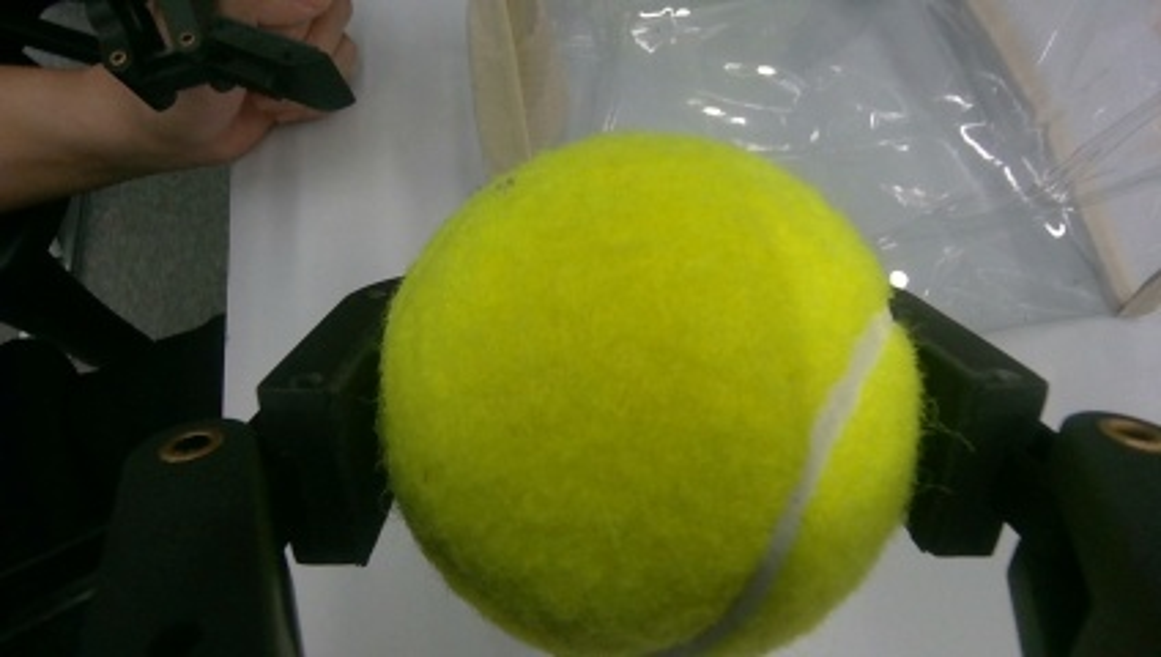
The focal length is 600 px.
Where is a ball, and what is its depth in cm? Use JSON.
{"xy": [644, 398], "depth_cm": 6.4}
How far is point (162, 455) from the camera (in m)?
0.07
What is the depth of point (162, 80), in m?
0.19
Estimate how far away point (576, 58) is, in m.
0.32
